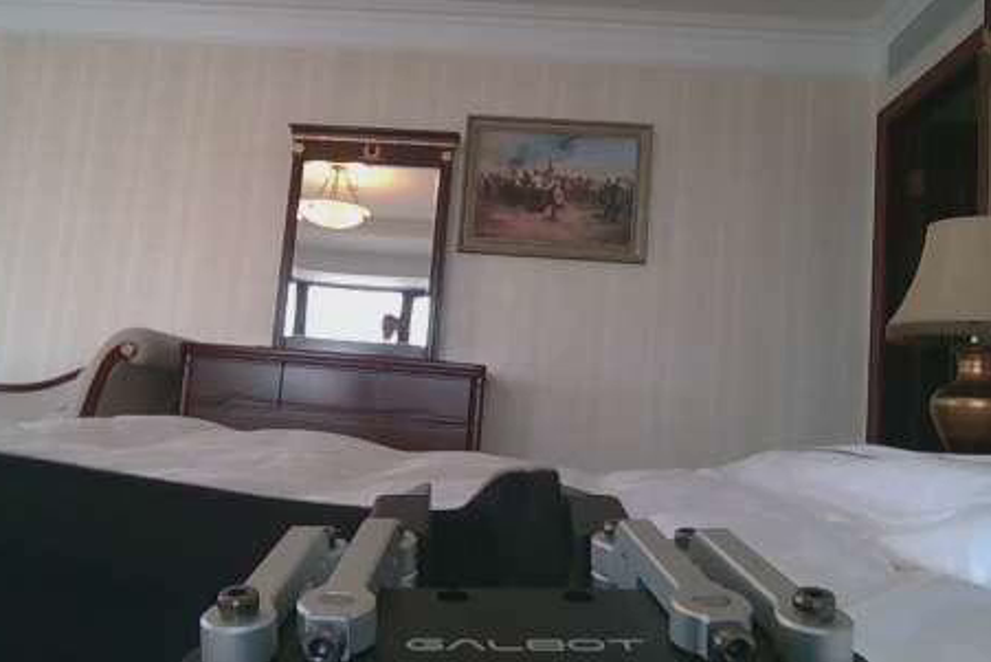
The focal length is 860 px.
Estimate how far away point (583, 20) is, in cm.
380.0
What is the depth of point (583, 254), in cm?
368.2
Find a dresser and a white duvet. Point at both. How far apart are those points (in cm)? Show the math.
Dresser: pixel (403, 403), depth ≈ 316.9 cm
White duvet: pixel (978, 627), depth ≈ 37.5 cm
Gap in the image plane ≈ 45.6 cm
Depth gap = 316.9 − 37.5 = 279.4 cm
Total distance = √(gap in the image plane² + depth gap²) = √(45.6² + 279.4²) = 283.1 cm
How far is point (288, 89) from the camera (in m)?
3.863
